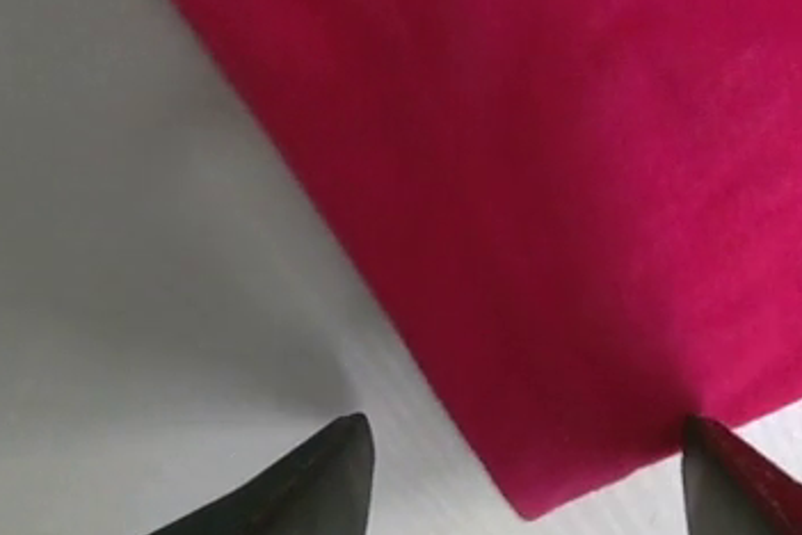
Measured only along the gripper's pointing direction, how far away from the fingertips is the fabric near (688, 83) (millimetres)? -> The fabric near (688, 83): 24 mm.
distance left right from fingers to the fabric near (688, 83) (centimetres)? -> Maybe 2.5 cm to the right.
